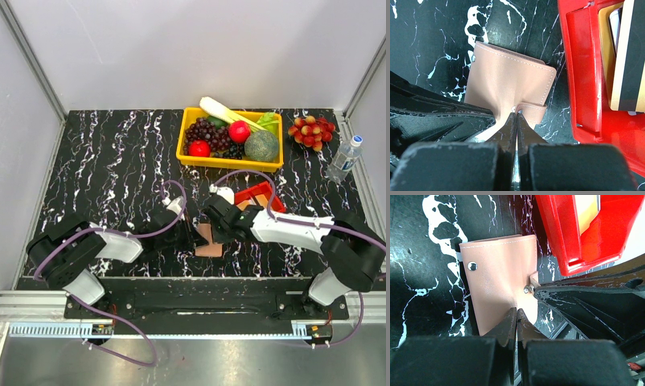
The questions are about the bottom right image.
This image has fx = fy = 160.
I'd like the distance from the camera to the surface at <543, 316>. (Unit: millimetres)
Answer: 230
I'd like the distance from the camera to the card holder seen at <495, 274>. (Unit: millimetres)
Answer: 124
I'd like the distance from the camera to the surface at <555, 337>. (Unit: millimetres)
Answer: 281
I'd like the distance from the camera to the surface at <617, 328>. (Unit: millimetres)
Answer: 117
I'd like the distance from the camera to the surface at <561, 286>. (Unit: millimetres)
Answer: 130
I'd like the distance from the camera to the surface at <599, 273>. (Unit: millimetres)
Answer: 121
